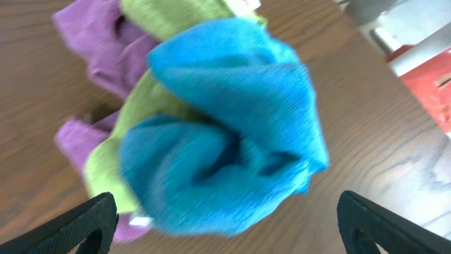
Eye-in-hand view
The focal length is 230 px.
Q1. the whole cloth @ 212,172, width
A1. The whole cloth @ 212,172: about 0.139 m.

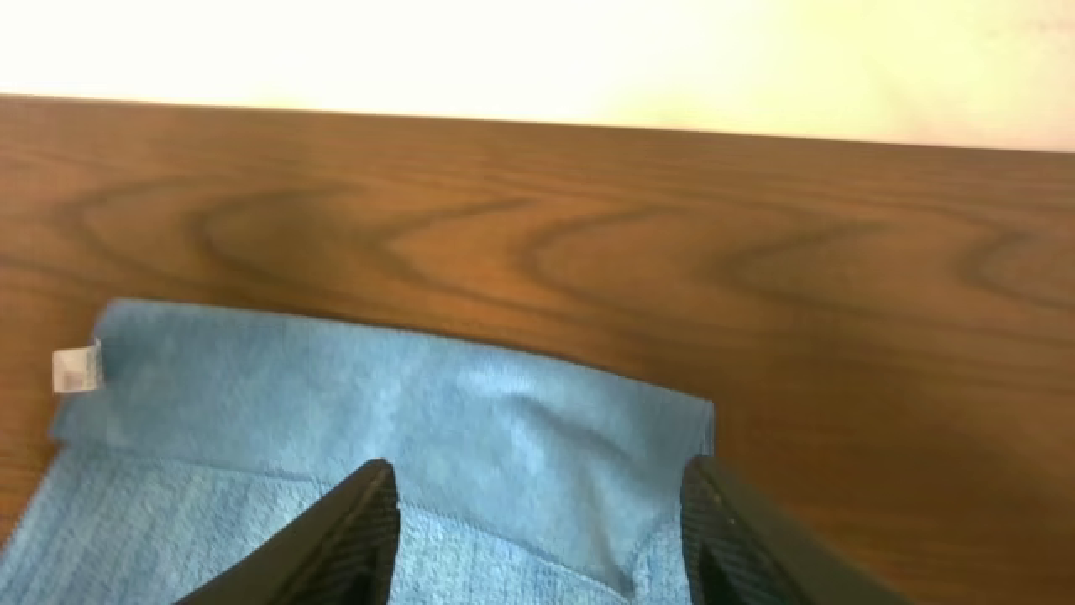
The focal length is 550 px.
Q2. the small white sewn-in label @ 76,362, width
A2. The small white sewn-in label @ 76,362: about 0.025 m.

